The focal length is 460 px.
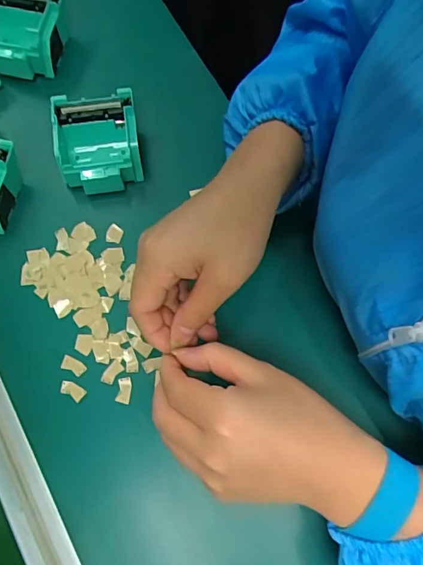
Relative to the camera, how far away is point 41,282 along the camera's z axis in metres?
0.393

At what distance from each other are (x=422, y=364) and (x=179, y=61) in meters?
0.409

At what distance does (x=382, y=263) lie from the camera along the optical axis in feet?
0.888

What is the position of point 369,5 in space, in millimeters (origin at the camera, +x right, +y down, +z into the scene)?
(86, -151, 260)

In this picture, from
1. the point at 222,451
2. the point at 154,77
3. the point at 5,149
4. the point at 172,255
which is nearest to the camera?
the point at 222,451

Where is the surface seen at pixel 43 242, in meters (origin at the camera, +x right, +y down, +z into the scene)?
(-0.150, -0.035, 0.404)

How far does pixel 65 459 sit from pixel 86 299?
5.16 inches

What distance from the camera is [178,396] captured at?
270 mm

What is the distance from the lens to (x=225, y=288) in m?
0.290

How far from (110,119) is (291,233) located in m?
0.188

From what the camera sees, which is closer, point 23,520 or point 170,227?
point 170,227

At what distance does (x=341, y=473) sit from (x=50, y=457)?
22.8 centimetres

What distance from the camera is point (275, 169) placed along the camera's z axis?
30.8 centimetres

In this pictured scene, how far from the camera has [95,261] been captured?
15.72 inches

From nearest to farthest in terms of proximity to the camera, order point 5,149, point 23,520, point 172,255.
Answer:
1. point 172,255
2. point 23,520
3. point 5,149

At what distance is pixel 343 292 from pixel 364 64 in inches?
5.40

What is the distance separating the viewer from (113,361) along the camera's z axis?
0.377m

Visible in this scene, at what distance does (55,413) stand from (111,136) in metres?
0.246

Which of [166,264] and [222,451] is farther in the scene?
[166,264]

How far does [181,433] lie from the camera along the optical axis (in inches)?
10.21

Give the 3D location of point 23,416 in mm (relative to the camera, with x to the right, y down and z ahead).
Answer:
(-152, 109, 363)

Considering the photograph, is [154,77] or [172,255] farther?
[154,77]

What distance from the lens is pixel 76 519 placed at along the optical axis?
0.353m
